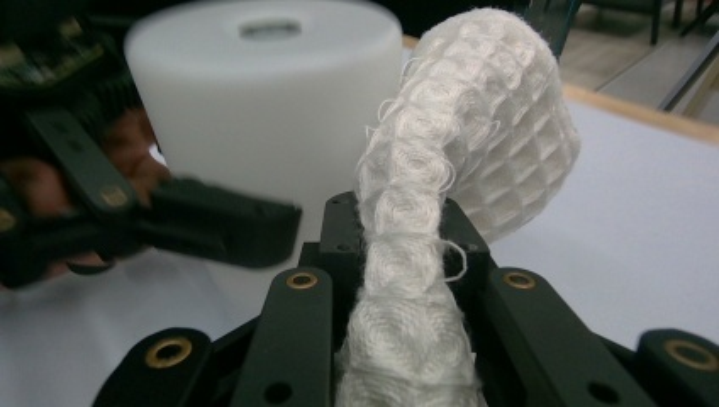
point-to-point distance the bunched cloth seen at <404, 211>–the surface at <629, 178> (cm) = 29.5
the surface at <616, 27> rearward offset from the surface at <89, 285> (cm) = 266.6
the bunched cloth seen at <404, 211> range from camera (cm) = 7.8
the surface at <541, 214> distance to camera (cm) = 26.0
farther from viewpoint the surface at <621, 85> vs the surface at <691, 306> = surface at <621, 85>
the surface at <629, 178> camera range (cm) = 28.9
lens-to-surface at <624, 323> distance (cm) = 19.6
